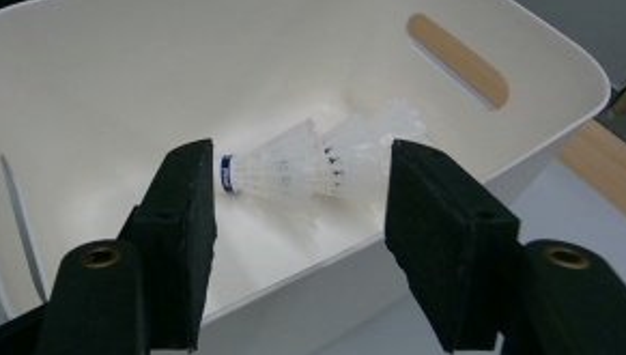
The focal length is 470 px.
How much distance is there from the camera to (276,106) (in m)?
0.358

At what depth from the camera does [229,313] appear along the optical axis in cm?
13.3

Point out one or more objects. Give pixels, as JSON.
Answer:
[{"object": "blue band", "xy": [224, 173]}]

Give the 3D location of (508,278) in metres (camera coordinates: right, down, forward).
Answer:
(0.030, 0.016, 0.078)

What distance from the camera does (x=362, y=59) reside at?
34.9 centimetres

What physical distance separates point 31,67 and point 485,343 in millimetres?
234

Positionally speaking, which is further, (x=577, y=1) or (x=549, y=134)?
(x=577, y=1)

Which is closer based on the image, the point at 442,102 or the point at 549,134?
the point at 549,134

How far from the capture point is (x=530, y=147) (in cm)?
26.9

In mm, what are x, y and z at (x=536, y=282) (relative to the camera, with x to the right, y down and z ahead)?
(30, 14, 68)

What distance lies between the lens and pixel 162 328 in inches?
3.03

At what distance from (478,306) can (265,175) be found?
0.781 feet

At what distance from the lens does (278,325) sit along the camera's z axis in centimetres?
17.7

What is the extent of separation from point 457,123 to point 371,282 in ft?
0.493

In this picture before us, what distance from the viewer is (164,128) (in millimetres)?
308

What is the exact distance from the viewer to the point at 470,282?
3.06 inches

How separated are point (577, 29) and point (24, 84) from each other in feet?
4.807

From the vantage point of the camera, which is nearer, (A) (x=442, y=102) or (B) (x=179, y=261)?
(B) (x=179, y=261)
